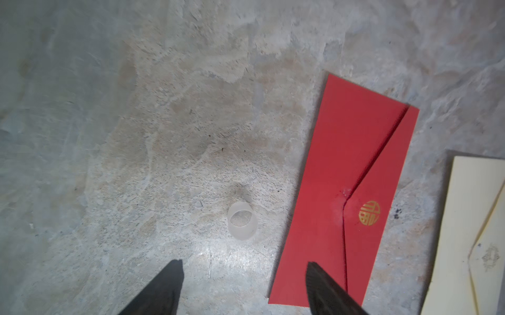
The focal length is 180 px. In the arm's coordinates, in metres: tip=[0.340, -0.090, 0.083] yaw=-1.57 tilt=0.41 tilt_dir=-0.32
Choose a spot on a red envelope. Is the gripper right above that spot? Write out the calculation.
Red envelope: at (365, 125)
Where the gripper would land: (231, 217)
Error right in the picture: about 0.136 m
Error up in the picture: about 0.084 m
Picture right, in the arm's axes = (cos(yaw), sin(yaw)) = (cos(-1.57), sin(-1.57)) = (0.001, -1.000)
Picture up, in the arm's axes = (-sin(yaw), cos(yaw)) = (1.000, 0.001)
Move = error right * picture right + error up * picture up = 0.136 * (0.001, -1.000) + 0.084 * (1.000, 0.001) = (0.084, -0.136) m
New position = tip + move = (0.340, -0.090) + (0.084, -0.136) = (0.424, -0.226) m
Distance to move = sqrt(0.084^2 + (-0.136)^2) = 0.160 m
Lined up (within 0.02 m)? 0.160 >= 0.02, so no
